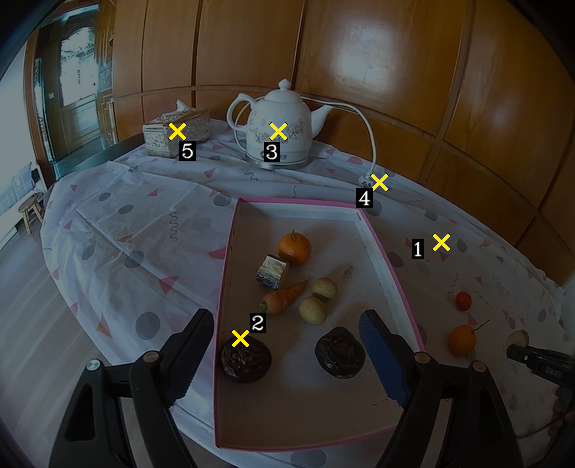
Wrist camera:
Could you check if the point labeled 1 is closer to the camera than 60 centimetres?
yes
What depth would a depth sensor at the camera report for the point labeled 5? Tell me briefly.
44.6 centimetres, roughly.
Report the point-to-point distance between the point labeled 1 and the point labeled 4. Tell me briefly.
About 21.0 centimetres apart.
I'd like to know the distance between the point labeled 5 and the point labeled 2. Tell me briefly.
Roughly 51.5 centimetres in a straight line.
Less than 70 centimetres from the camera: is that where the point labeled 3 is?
yes
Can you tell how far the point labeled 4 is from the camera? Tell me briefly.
Looks like 48.4 centimetres.
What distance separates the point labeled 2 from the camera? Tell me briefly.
Roughly 17.7 centimetres from the viewpoint.
